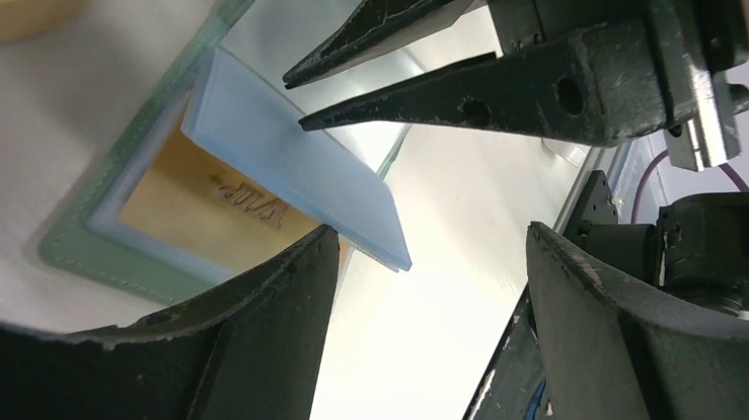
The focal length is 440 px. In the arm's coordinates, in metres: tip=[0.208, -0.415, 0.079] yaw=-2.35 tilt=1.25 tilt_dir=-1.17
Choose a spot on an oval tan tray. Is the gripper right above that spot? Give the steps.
Oval tan tray: at (40, 4)
Where the gripper would land: (389, 235)
Gap right in the image ≈ -0.104 m
Gap up in the image ≈ 0.051 m
Image right, in the arm's axes = (cos(yaw), sin(yaw)) = (cos(-2.35), sin(-2.35)) = (-0.703, -0.711)
Image up, in the arm's axes = (-sin(yaw), cos(yaw)) = (0.711, -0.703)
Move = gap right × image right + gap up × image up = -0.104 × (-0.703, -0.711) + 0.051 × (0.711, -0.703) = (0.109, 0.038) m
New position = tip + move = (0.208, -0.415) + (0.109, 0.038) = (0.317, -0.377) m
Distance to move = √(0.109² + 0.038²) = 0.115 m
Lined up (within 0.02 m)? 0.115 ≥ 0.02, so no
